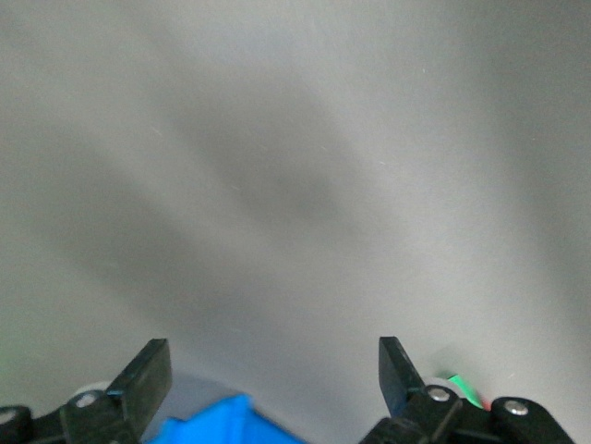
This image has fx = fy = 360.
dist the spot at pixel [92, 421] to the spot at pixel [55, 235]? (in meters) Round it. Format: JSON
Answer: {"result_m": 0.31}
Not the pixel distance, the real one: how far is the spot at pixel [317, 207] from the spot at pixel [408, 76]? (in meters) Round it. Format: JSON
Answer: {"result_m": 0.14}
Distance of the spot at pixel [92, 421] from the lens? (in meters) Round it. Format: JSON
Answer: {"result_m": 0.10}
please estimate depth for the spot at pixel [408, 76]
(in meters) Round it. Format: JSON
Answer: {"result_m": 0.28}
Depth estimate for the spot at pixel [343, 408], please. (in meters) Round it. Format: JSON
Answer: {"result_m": 0.51}
